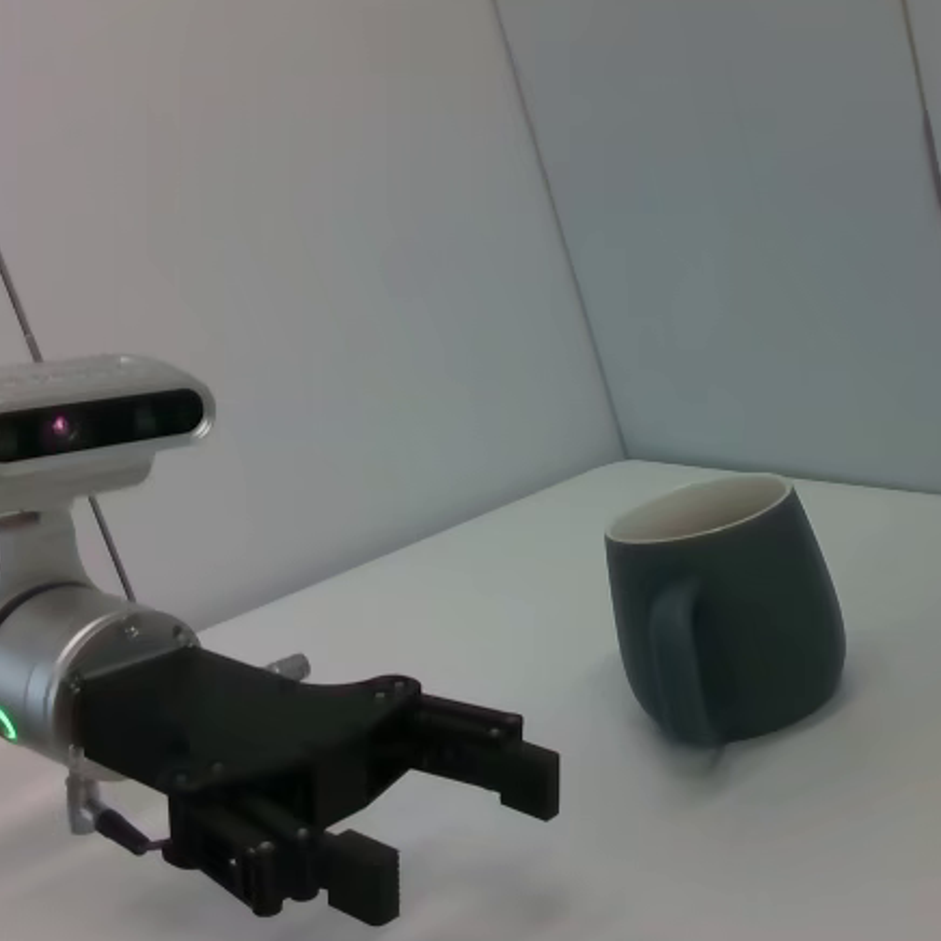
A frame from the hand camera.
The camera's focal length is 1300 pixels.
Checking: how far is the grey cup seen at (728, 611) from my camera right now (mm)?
499 mm
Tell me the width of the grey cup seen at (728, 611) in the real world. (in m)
0.088 m
